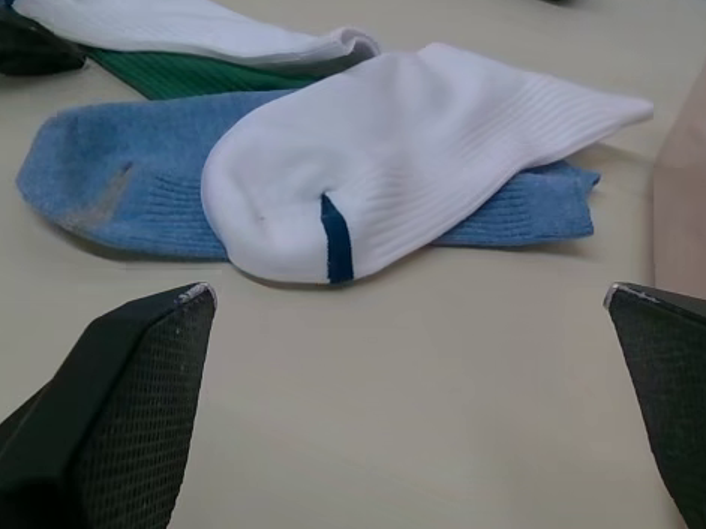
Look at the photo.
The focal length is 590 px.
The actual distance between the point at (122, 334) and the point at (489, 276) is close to fifteen centimetres.
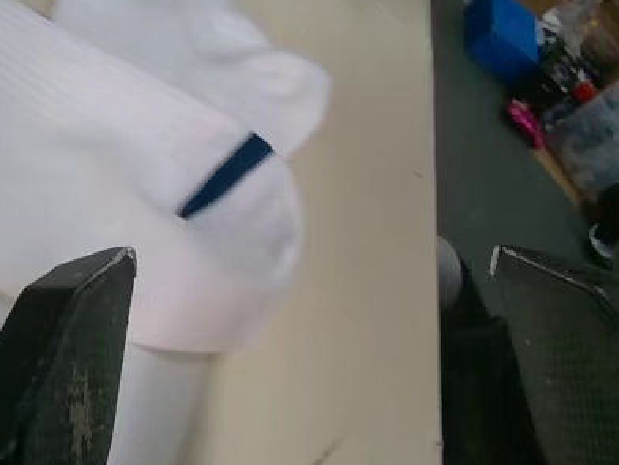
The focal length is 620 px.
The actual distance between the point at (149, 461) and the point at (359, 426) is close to seven centimetres.
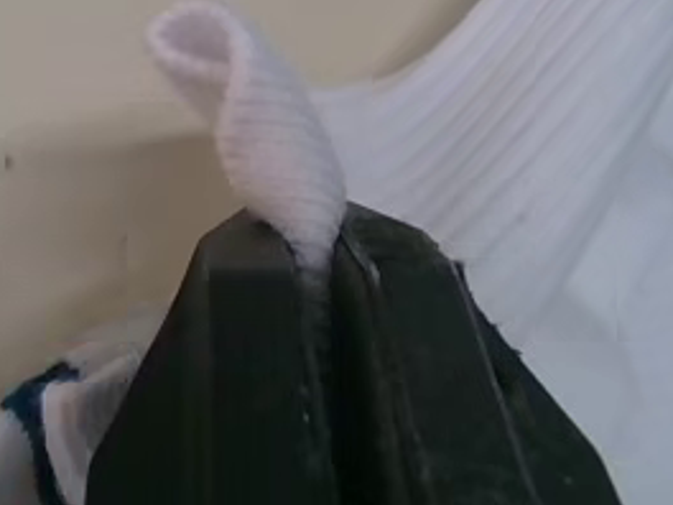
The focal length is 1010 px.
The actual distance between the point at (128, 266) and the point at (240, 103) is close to four centimetres.
